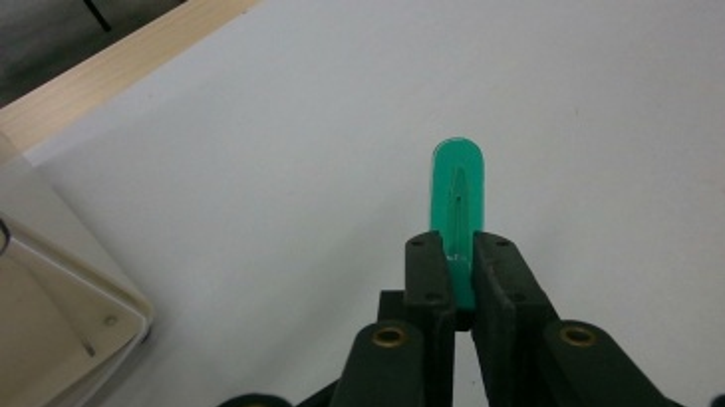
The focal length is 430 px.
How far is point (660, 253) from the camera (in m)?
0.184
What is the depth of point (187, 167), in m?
0.233
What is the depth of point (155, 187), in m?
0.227
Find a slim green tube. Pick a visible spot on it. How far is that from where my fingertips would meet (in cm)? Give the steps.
Where the fingertips would meet: pixel (458, 267), depth: about 11.4 cm
Slim green tube: pixel (457, 213), depth: about 12.9 cm
Ahead = object depth - fingertip depth = 12.9 - 11.4 = 1.5 cm
Right of the fingertips: about 0.1 cm
Down from the fingertips: about -1.5 cm
Distance = sqrt(ahead^2 + right^2 + down^2) = sqrt(1.5^2 + 0.1^2 + (-1.5)^2) = 2.1 cm
